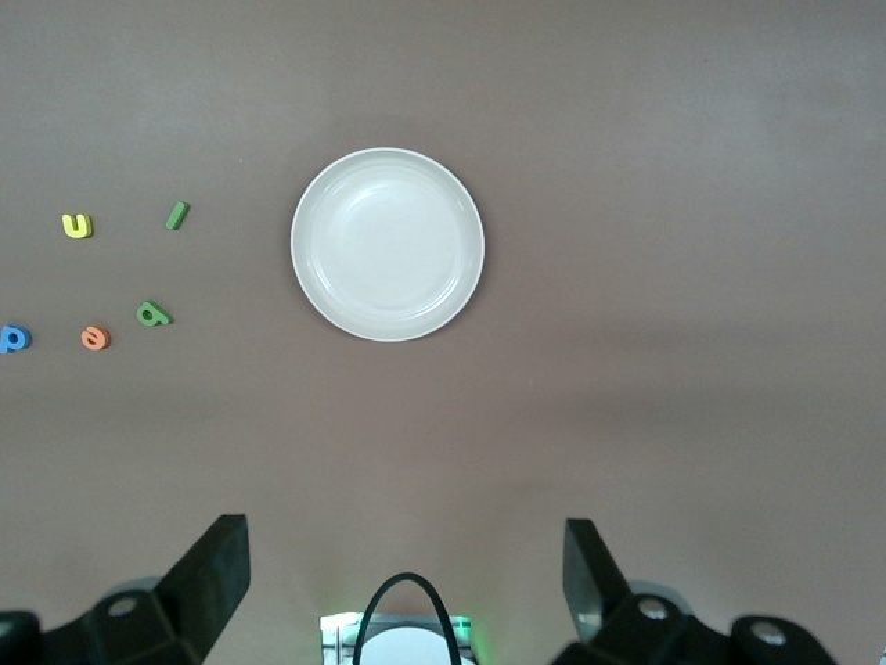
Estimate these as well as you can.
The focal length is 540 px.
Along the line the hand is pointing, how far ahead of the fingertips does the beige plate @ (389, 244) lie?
Roughly 42.4 cm.
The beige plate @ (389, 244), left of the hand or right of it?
Left.
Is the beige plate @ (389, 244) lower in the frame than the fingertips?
No.
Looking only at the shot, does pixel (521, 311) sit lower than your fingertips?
No.
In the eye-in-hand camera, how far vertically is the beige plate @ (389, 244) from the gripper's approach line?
10.8 cm up.
